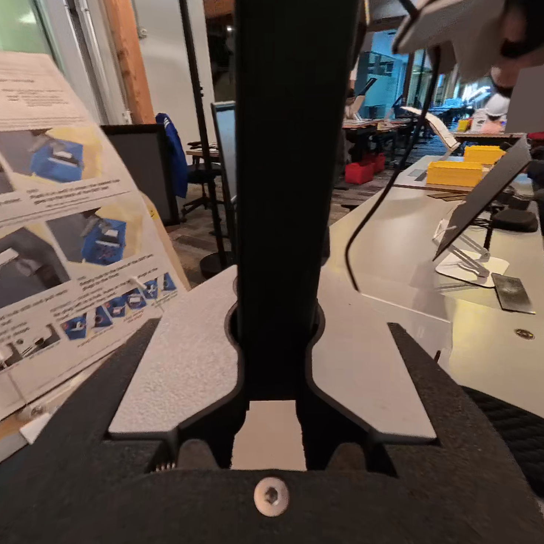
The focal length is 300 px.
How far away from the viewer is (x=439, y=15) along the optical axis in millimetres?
187

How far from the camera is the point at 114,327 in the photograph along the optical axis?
42.4cm

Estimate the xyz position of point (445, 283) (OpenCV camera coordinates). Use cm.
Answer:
(52.0, 4.0, 88.0)

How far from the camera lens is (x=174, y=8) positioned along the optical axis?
476.1 centimetres

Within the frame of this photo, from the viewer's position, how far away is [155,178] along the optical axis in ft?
3.156

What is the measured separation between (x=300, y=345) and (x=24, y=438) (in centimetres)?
59.6

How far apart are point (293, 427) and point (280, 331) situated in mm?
443

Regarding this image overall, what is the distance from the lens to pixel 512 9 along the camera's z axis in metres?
0.183

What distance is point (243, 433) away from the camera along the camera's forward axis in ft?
1.487

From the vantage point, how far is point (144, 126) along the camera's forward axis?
0.886 meters

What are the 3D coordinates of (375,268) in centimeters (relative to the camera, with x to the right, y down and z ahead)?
(34.0, -0.3, 96.8)

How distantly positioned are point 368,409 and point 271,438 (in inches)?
17.35

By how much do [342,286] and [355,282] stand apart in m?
0.764

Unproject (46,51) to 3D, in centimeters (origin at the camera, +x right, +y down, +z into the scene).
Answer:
(-237.2, -229.7, 332.1)

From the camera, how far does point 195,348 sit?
82 millimetres

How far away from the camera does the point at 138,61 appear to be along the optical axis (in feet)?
8.605

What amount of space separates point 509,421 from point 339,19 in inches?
22.94
